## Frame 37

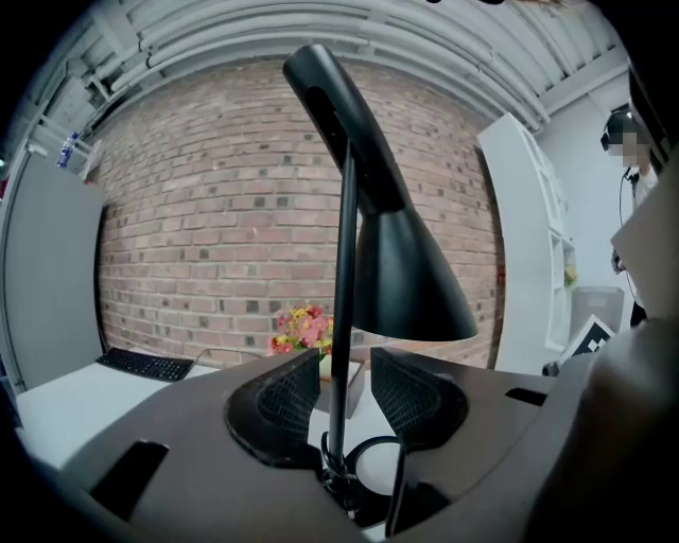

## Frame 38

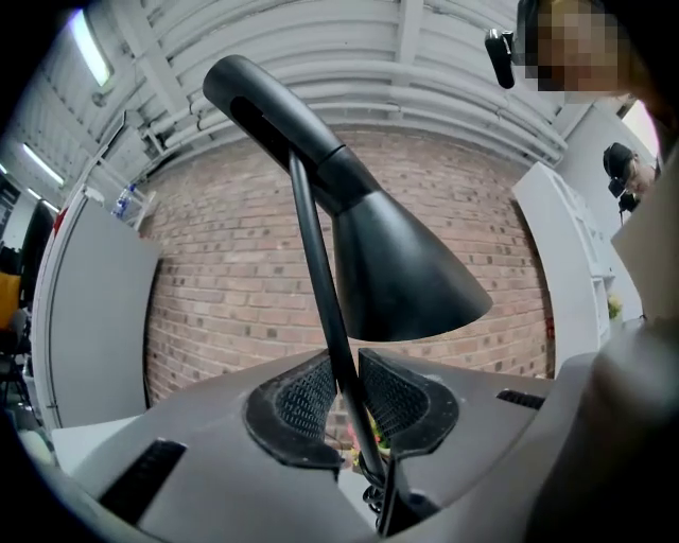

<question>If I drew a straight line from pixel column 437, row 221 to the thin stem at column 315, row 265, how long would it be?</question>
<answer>28.6 in</answer>
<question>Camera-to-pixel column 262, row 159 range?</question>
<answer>32.0 in</answer>
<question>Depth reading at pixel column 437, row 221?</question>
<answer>25.0 in</answer>
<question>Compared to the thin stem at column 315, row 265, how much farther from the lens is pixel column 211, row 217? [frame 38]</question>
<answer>23.2 in</answer>
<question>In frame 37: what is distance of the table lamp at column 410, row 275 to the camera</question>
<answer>3.8 in</answer>
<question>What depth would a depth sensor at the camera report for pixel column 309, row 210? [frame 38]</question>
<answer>4.0 in</answer>
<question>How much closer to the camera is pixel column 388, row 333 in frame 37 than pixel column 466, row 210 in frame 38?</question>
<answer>21.9 in</answer>
